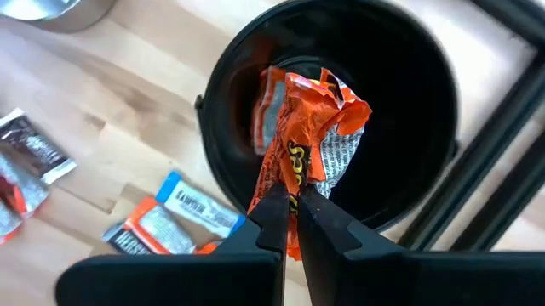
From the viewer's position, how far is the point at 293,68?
0.845 ft

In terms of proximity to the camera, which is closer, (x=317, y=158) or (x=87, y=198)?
(x=317, y=158)

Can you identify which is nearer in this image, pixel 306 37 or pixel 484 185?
pixel 306 37

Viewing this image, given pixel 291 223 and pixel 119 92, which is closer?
pixel 291 223

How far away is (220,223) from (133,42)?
0.194 meters

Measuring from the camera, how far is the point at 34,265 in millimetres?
301

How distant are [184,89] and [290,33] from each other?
0.410 ft

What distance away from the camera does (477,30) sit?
25.9 cm

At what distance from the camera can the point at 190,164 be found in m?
0.281

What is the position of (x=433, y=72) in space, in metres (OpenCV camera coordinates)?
(0.095, -0.047, 0.162)

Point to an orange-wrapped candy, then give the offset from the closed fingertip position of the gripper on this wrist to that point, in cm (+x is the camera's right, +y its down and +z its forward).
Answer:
(309,139), offset (0.3, -2.3, -0.6)

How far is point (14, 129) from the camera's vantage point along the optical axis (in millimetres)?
264

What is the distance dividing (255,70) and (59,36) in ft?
0.623

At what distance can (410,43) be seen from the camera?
165 mm

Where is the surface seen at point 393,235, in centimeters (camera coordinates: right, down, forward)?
(13.3, 9.2, 30.0)

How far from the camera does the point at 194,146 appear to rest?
10.93 inches

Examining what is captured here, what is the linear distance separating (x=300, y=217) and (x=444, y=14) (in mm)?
269

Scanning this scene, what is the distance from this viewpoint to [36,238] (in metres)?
0.295
